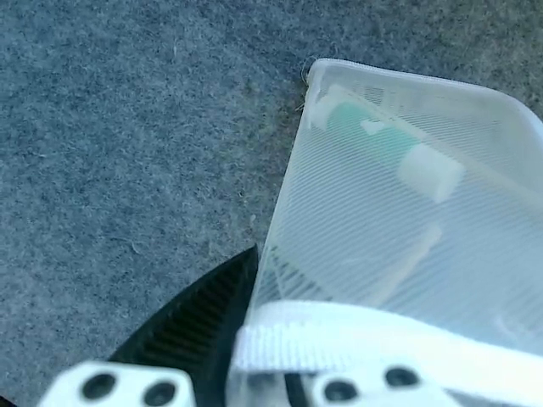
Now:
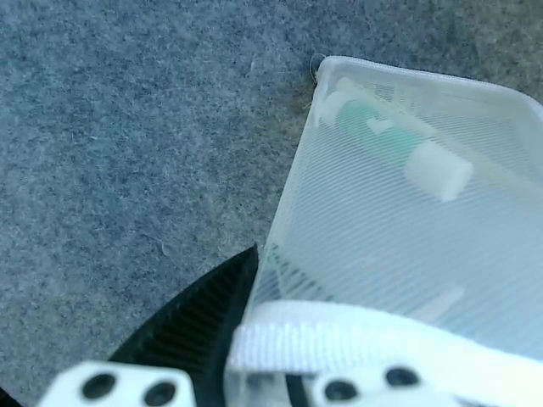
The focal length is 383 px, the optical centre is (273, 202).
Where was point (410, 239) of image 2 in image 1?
[371, 186]
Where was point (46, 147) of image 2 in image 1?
[2, 174]
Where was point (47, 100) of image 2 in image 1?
out of view
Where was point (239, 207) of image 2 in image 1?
[198, 192]
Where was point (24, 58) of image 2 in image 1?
out of view
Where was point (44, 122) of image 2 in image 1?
out of view
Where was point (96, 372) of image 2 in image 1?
on the gripper
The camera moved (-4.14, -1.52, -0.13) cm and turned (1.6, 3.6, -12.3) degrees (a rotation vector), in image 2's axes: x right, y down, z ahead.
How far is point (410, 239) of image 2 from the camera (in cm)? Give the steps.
Same point in image 1: (371, 186)
Lens distortion: small
With the camera's turn undone = (371, 186) rotated by (-1.6, -3.6, 12.3) degrees = (346, 215)
Shift in x = 346 − 410 = -64 px
Pixels from centre = 346 − 273 = 73 px
Depth = (focal length × move right − pixels from centre × move ahead) ÷ shift = (383 × (-4.14) − 73 × (-0.13)) ÷ (-64) = (-1585.62 − (-9.49)) ÷ (-64) = -1576.13 ÷ (-64) = 24.6 cm
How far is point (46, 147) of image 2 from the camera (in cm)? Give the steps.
Same point in image 1: (2, 174)
Lens distortion: small
With the camera's turn undone = (2, 174) rotated by (-1.6, -3.6, 12.3) degrees = (-23, 121)
Shift in x = -23 − 46 = -69 px
Pixels from centre = -23 − 273 = -296 px
Depth = (focal length × move right − pixels from centre × move ahead) ÷ shift = (383 × (-4.14) − (-296) × (-0.13)) ÷ (-69) = (-1585.62 − 38.48) ÷ (-69) = -1624.1 ÷ (-69) = 23.5 cm
